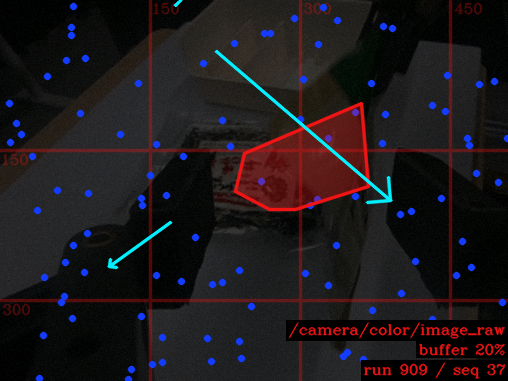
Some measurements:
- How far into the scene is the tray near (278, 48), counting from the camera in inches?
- 19.1 inches
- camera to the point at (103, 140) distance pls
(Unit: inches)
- 18.5 inches
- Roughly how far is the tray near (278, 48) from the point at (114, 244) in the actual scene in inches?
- 18.4 inches
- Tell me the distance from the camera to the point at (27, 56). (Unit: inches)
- 85.0 inches
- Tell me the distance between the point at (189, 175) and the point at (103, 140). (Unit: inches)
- 16.6 inches
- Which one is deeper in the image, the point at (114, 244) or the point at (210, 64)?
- The point at (210, 64)
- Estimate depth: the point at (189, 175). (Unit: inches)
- 3.6 inches
